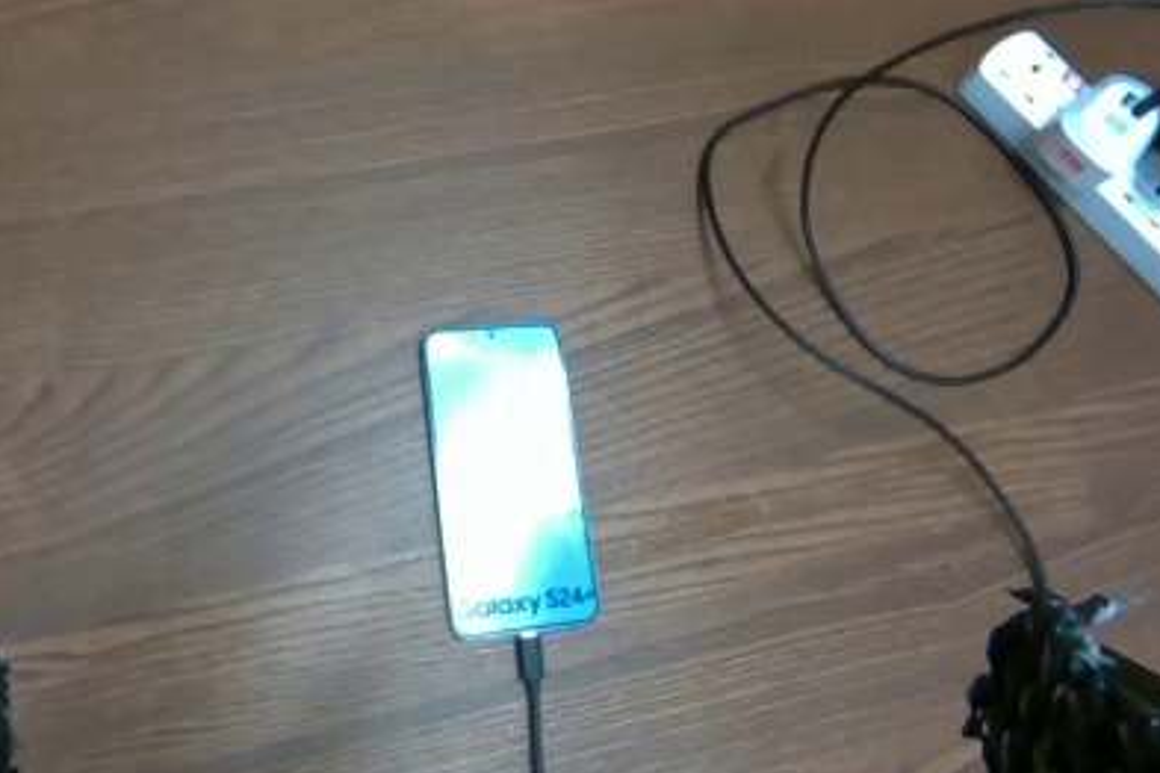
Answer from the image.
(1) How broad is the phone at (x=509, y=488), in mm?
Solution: 74 millimeters
